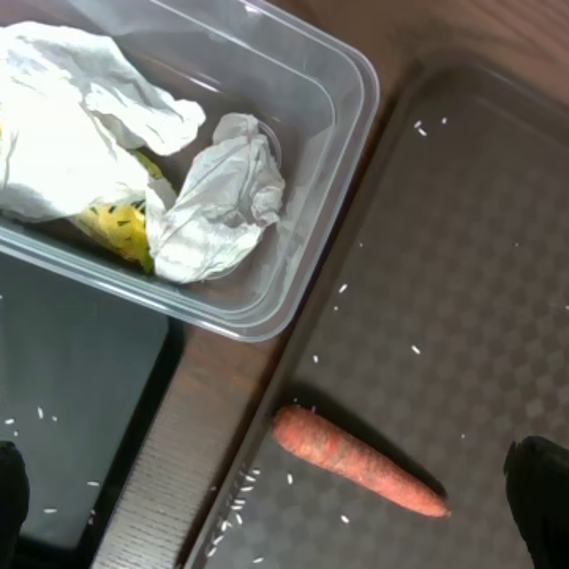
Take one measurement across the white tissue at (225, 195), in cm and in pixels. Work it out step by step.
Actual size ≈ 9.2 cm
Edges: (155, 271), (269, 150)
Size in pixels = √((269 − 155)² + (271 − 150)²) = 166 px
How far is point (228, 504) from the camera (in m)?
0.312
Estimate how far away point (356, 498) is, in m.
0.325
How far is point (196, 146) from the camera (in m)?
0.295
